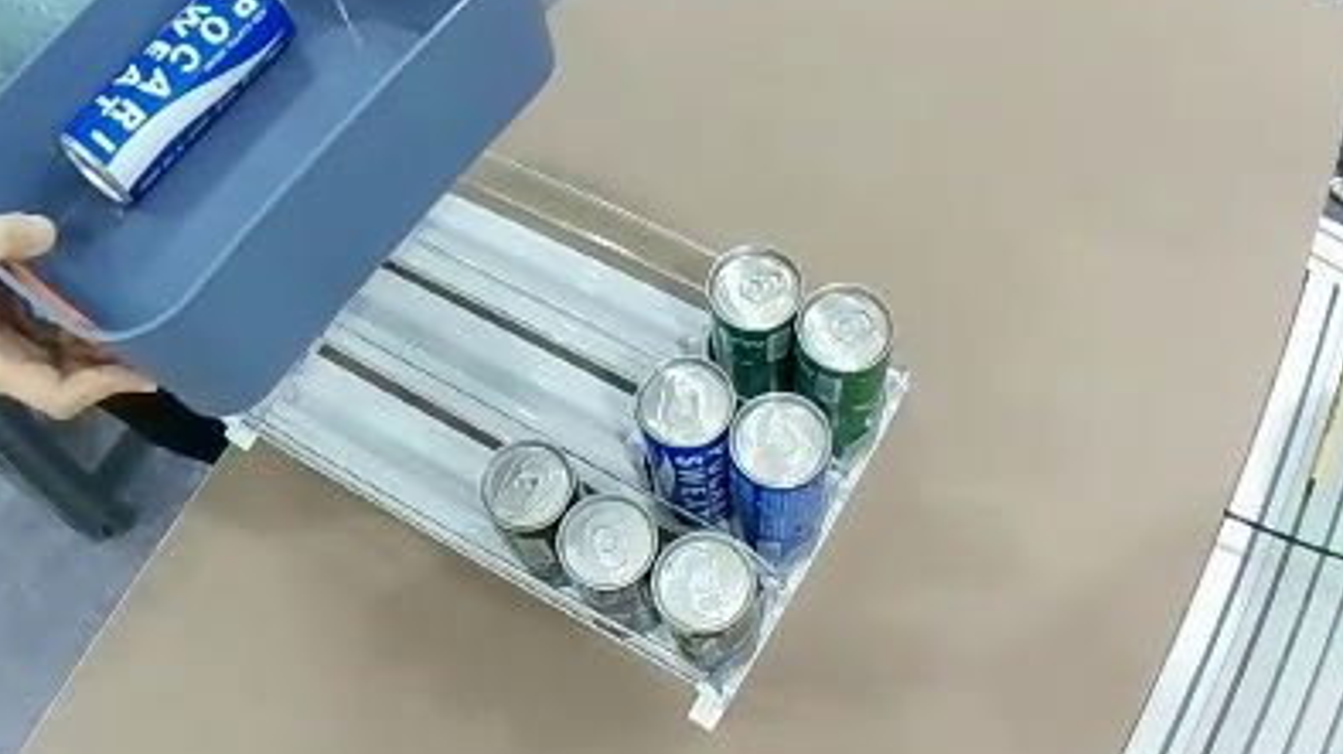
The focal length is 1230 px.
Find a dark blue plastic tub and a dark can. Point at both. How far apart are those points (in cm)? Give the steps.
Dark blue plastic tub: at (213, 284), depth ≈ 53.1 cm
Dark can: at (690, 404), depth ≈ 61.9 cm
Gap across the image ≈ 22.9 cm
Depth gap = 61.9 - 53.1 = 8.8 cm
Straight-line distance = sqrt(gap across the image^2 + depth gap^2) = sqrt(22.9^2 + 8.8^2) = 24.5 cm
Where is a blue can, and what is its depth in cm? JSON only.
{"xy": [233, 29], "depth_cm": 64.9}
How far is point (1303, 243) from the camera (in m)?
0.73
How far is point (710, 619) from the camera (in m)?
0.60
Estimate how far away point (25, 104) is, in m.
0.61
